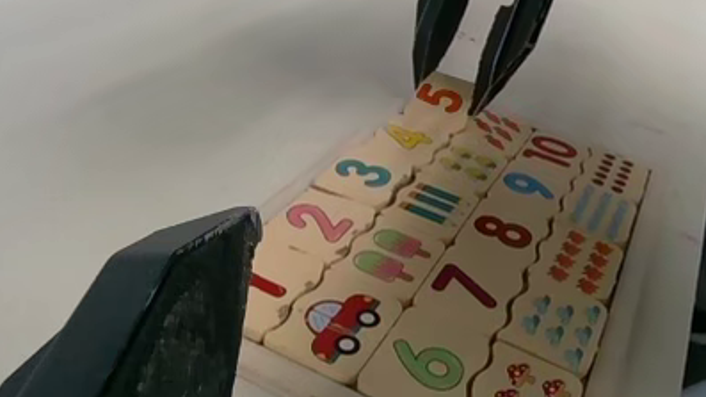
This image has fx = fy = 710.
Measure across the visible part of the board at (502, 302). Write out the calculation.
Actual size ~ 12.3 cm
Edges: (287, 203), (623, 358)
Apparent size = sqrt((623 - 287)**2 + (358 - 203)**2) = 370 px
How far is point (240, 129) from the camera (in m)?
0.288
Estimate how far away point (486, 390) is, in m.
0.193
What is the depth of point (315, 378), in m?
0.186
